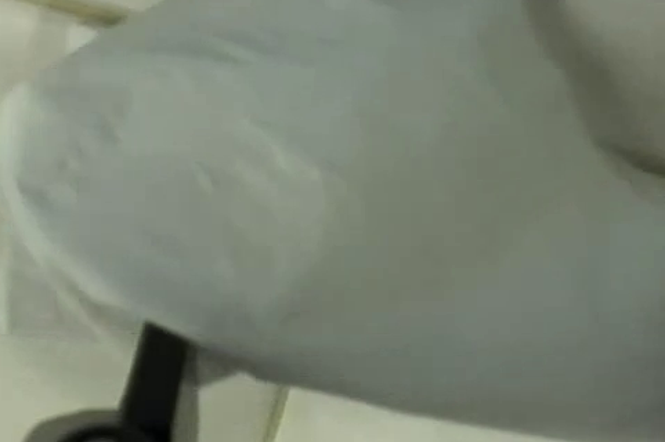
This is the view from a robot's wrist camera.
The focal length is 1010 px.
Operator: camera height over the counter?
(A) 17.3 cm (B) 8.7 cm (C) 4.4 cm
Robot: A
